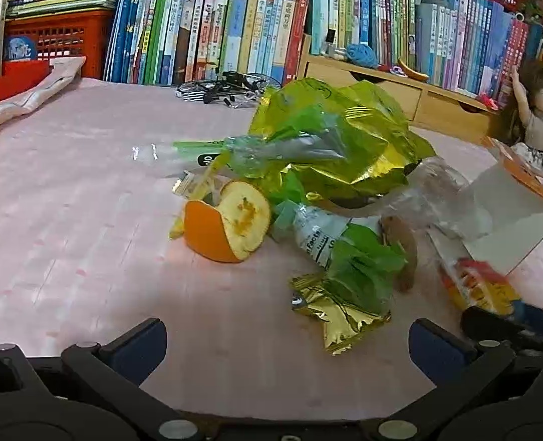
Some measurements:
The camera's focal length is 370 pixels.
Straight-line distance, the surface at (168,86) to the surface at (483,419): 0.689 m.
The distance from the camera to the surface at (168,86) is 0.640 m.
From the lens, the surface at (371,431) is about 0.057 m away.
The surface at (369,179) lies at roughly 0.252 m from the camera.
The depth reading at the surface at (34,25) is 0.532 m.
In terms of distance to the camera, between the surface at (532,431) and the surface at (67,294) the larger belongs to the surface at (67,294).
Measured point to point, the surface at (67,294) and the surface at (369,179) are 0.208 m apart.
